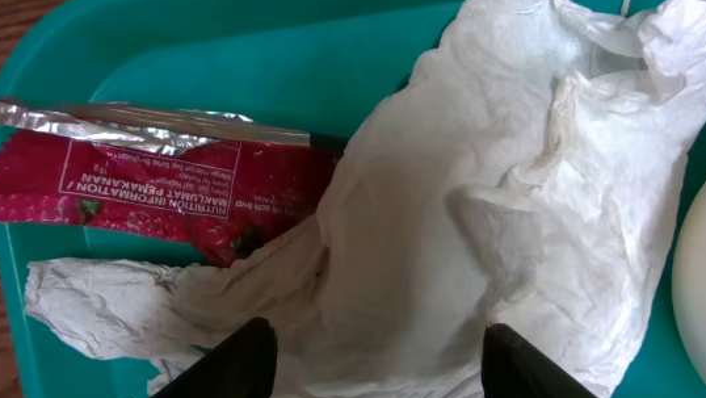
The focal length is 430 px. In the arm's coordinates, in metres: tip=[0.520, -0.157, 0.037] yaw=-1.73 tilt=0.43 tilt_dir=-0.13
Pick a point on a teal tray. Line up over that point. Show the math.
Teal tray: pixel (281, 38)
Spot straight below the gripper: (376, 338)
Error right in the image: about -0.030 m
Error up in the image: about 0.078 m
Image right, in the arm's axes = (cos(yaw), sin(yaw)) = (cos(-1.73), sin(-1.73)) = (-0.159, -0.987)
Image up, in the arm's axes = (-sin(yaw), cos(yaw)) = (0.987, -0.159)
Move = error right * image right + error up * image up = -0.030 * (-0.159, -0.987) + 0.078 * (0.987, -0.159) = (0.082, 0.017) m
New position = tip + move = (0.520, -0.157) + (0.082, 0.017) = (0.602, -0.140) m
Length of the move = sqrt(0.082^2 + 0.017^2) = 0.084 m
Lined up to begin with (within 0.02 m)? 0.084 >= 0.02, so no
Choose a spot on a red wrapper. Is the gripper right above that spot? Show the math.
Red wrapper: pixel (217, 197)
Spot straight below the gripper: (376, 338)
Error right in the image: about -0.038 m
Error up in the image: about 0.031 m
Image right, in the arm's axes = (cos(yaw), sin(yaw)) = (cos(-1.73), sin(-1.73)) = (-0.159, -0.987)
Image up, in the arm's axes = (-sin(yaw), cos(yaw)) = (0.987, -0.159)
Move = error right * image right + error up * image up = -0.038 * (-0.159, -0.987) + 0.031 * (0.987, -0.159) = (0.037, 0.033) m
New position = tip + move = (0.520, -0.157) + (0.037, 0.033) = (0.557, -0.124) m
Length of the move = sqrt(0.037^2 + 0.033^2) = 0.050 m
Lined up (within 0.02 m)? 0.050 >= 0.02, so no
